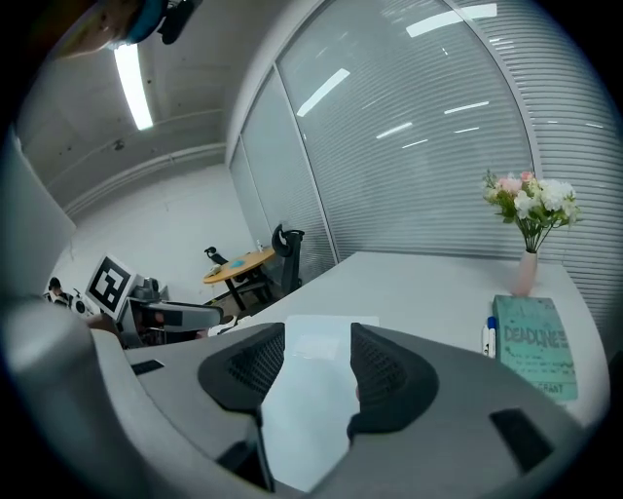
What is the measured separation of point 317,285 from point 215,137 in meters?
3.371

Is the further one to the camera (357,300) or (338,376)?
(357,300)

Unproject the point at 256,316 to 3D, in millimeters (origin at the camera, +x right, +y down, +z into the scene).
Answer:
(-227, 266, 547)

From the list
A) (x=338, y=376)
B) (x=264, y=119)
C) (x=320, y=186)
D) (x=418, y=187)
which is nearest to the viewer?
(x=338, y=376)

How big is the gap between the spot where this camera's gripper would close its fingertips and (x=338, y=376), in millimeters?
200

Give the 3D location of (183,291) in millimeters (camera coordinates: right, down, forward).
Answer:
(-2485, 797, 2252)

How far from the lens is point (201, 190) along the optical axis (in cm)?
230.7

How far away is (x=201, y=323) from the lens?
15.1 cm

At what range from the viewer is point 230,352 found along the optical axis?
5.2cm

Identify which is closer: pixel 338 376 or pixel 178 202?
pixel 338 376

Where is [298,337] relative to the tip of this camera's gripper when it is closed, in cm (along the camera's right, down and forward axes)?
(-2.7, 15.5, 21.5)

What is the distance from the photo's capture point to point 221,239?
2.590m

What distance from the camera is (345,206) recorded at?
87.5 centimetres

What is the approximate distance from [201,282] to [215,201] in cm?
158.8

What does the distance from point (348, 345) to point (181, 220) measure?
323.5 centimetres

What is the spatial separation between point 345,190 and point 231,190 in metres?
2.657

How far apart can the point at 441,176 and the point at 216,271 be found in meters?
2.093

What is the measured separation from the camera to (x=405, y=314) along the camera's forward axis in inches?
13.54

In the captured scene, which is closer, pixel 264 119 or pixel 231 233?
pixel 264 119

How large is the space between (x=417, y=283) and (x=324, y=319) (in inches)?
13.76

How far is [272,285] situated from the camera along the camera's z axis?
8.825ft

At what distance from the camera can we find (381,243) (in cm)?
78.3

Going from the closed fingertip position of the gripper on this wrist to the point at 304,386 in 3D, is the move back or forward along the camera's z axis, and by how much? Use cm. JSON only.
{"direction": "forward", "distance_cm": 10.3}

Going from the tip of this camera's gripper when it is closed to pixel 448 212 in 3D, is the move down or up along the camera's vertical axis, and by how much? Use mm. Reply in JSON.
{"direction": "up", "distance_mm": 206}

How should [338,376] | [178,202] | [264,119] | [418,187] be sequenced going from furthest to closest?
[178,202] → [264,119] → [418,187] → [338,376]

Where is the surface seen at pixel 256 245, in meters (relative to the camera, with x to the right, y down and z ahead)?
(-1.093, -0.103, 2.766)

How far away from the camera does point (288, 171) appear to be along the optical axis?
1.139 m
